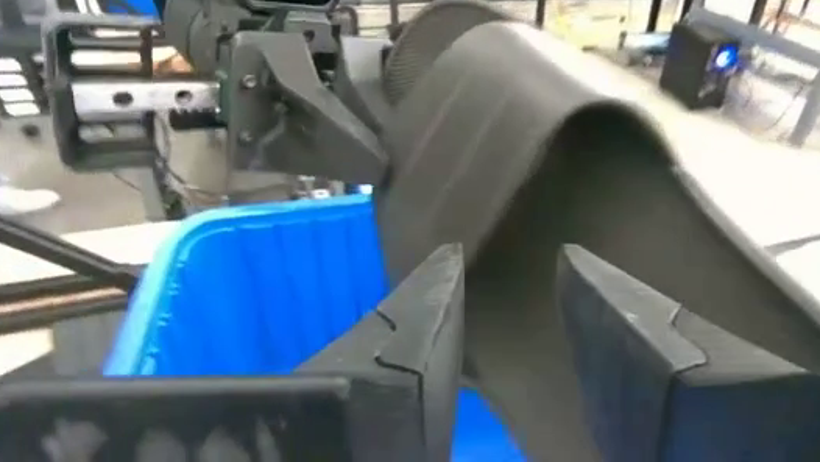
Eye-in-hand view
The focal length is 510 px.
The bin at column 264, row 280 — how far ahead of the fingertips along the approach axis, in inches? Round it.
12 in
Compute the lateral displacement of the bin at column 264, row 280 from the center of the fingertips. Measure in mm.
Left 209 mm
